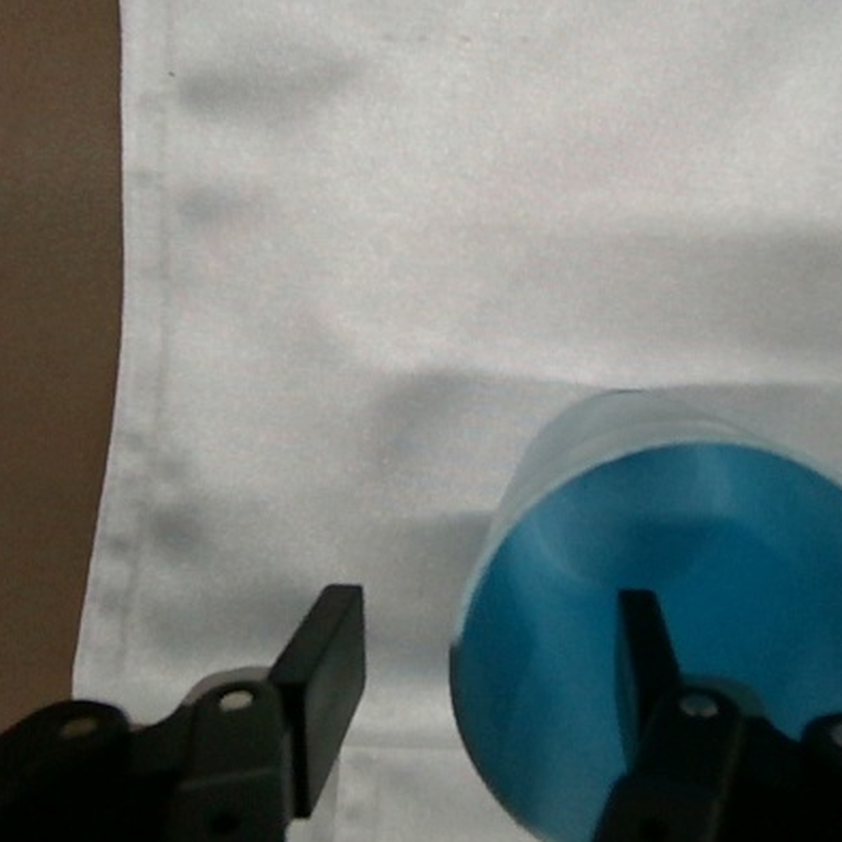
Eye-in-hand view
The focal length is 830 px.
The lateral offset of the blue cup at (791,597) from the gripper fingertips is 62 millimeters to the right.
